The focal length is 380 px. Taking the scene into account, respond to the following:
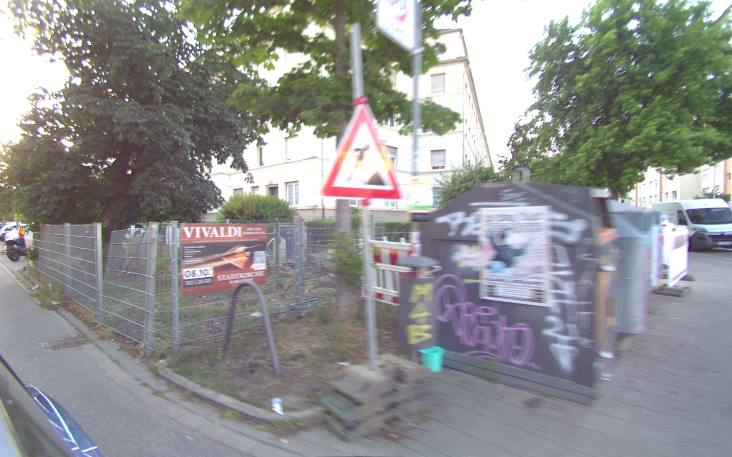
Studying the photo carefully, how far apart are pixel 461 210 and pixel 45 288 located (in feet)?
32.1

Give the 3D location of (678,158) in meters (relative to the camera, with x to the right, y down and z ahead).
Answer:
(11.12, -2.32, 13.31)

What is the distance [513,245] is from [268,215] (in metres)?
17.1

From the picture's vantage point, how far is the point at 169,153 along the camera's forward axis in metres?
8.34

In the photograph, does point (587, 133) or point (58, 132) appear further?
point (587, 133)

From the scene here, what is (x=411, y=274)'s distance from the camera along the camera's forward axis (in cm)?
658

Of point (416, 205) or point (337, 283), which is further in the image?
point (337, 283)

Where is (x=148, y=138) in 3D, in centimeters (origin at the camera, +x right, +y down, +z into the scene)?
(-453, -184, 811)

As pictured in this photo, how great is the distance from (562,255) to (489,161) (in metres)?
79.0

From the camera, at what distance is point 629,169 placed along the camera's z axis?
14.4 meters

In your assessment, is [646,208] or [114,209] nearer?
[646,208]

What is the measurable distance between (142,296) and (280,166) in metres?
19.2

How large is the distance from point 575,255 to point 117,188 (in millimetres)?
10621

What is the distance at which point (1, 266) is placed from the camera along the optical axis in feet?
50.4

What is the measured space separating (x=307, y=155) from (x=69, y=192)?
15.6m

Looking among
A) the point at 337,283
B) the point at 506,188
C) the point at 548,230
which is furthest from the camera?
the point at 337,283

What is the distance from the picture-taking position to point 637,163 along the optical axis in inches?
573

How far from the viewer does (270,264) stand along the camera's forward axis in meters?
5.48

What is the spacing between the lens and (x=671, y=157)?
13556mm

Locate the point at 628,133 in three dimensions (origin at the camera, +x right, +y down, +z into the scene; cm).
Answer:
(1119, -378, 1585)

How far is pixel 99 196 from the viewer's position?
10381 millimetres

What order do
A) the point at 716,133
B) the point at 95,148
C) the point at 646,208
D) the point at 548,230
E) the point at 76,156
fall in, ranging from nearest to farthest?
1. the point at 548,230
2. the point at 646,208
3. the point at 95,148
4. the point at 76,156
5. the point at 716,133

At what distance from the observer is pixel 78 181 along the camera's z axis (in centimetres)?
894
